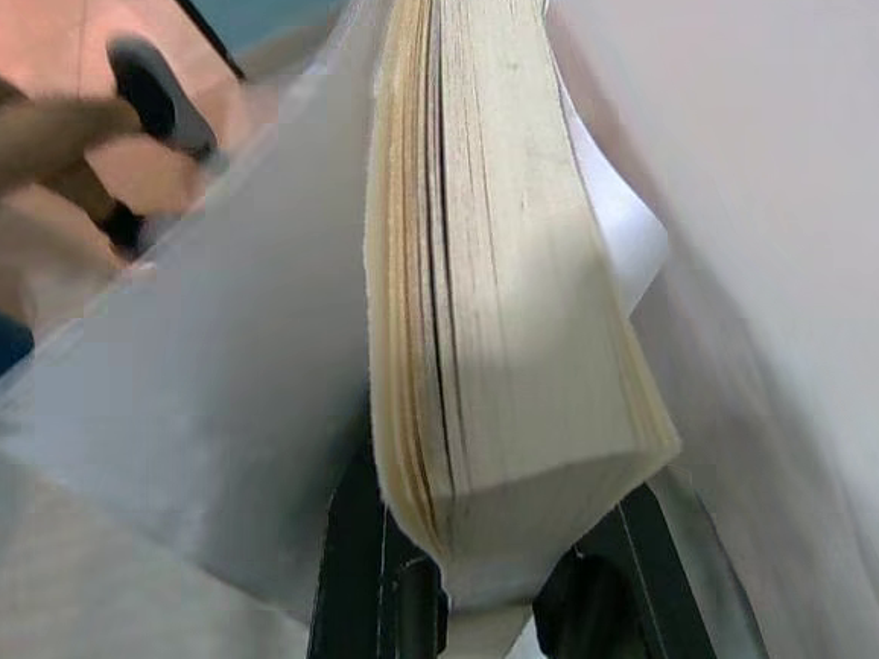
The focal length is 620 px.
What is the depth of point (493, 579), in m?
0.068
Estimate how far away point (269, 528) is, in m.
0.077
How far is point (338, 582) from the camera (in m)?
0.063
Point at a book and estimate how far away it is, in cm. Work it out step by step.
Location: (502, 294)
Edge pixels: (367, 292), (599, 226)
Size in the image = √((599 − 367)² + (292 − 226)²) = 241 px
Actual size ≈ 2.7 cm
Depth = focal length × actual size / size in the image = 620 × 2.7 / 241 = 6.9 cm
